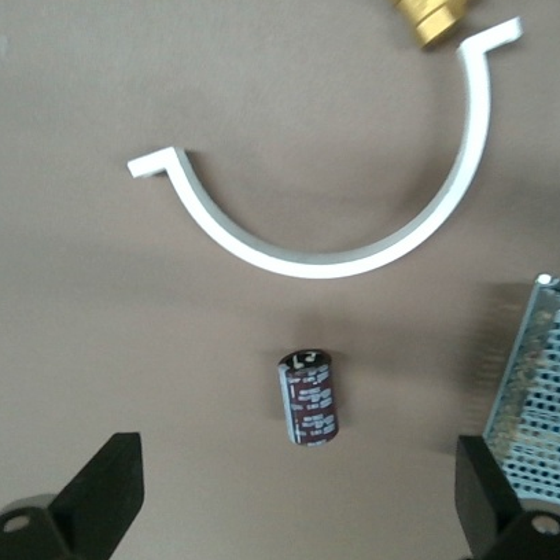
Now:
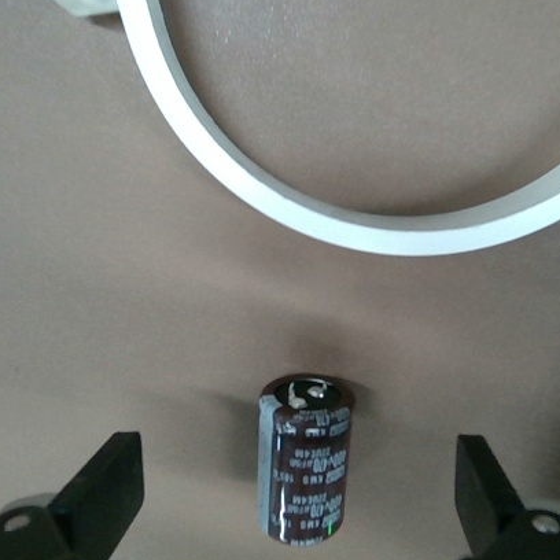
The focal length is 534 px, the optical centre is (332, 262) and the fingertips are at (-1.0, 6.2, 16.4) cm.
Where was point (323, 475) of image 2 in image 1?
[318, 403]
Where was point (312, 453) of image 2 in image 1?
[309, 391]
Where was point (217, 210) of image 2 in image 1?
[236, 266]
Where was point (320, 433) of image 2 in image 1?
[311, 379]
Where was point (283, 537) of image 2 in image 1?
[301, 441]
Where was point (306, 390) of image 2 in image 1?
[304, 358]
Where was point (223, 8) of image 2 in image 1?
[225, 155]
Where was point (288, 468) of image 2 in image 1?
[298, 402]
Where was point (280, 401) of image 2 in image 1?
[289, 366]
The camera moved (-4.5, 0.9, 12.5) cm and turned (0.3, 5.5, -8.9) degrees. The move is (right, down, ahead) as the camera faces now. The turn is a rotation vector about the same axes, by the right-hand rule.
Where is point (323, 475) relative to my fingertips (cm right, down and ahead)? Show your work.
Match in image 1: (318, 403)
Lens distortion: small
With the camera's turn undone = (318, 403) rotated by (-0.3, -5.5, 8.9) degrees = (244, 399)
Shift in x = 244 - 323 = -79 px
Pixels from centre = 244 - 332 = -88 px
Depth = (focal length * move right - pixels from centre * move ahead) / shift = (534 * (-4.5) - (-88) * 12.5) / (-79) = (-2403 - (-1100)) / (-79) = -1303 / (-79) = 16.5 cm
Right of the camera = (x - centre x) * depth / focal length = (323 - 332) * 16.5 / 534 = -0.3 cm
Down from the camera = (y - centre y) * depth / focal length = (475 - 262) * 16.5 / 534 = 6.6 cm
Offset = (right, down, depth) - fingertips = (-0.3, 6.6, 16.5) - (-1.0, 6.2, 16.4) = (0.7, 0.4, 0.1) cm
Would closing now pinch that exact spot? yes
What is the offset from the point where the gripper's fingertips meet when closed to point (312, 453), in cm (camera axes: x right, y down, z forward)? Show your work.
Match in image 1: (309, 391)
Lens distortion: small
With the camera's turn undone = (309, 391) rotated by (-0.3, -5.5, 8.9) degrees = (237, 386)
Shift in x = 237 - 312 = -75 px
Pixels from centre = 237 - 332 = -95 px
Depth = (focal length * move right - pixels from centre * move ahead) / shift = (534 * (-4.5) - (-95) * 12.5) / (-75) = (-2403 - (-1187.5)) / (-75) = -1215.5 / (-75) = 16.2 cm
Right of the camera = (x - centre x) * depth / focal length = (312 - 332) * 16.2 / 534 = -0.6 cm
Down from the camera = (y - centre y) * depth / focal length = (453 - 262) * 16.2 / 534 = 5.8 cm
Offset = (right, down, depth) - fingertips = (-0.6, 5.8, 16.2) - (-1.0, 6.2, 16.4) = (0.4, -0.4, -0.2) cm
Would closing now pinch that exact spot? yes
